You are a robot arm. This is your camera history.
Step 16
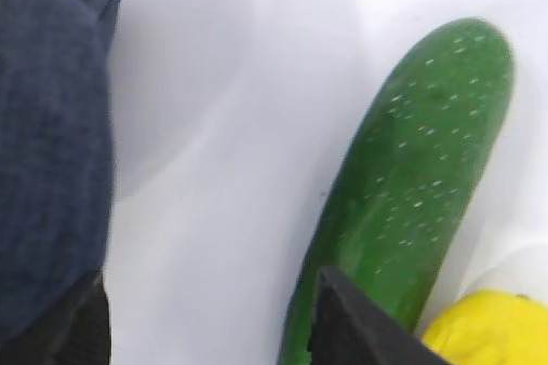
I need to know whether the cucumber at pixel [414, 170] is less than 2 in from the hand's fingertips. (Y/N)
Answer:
N
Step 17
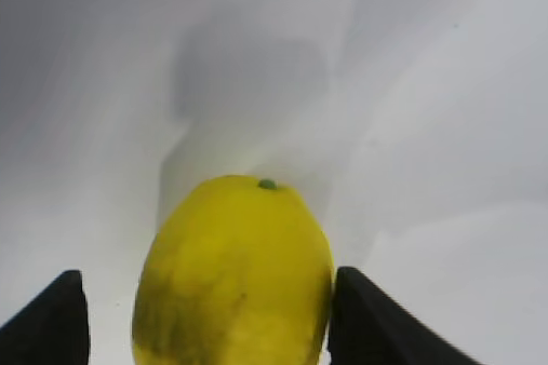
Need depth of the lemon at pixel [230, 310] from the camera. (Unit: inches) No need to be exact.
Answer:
The depth is 4 in.
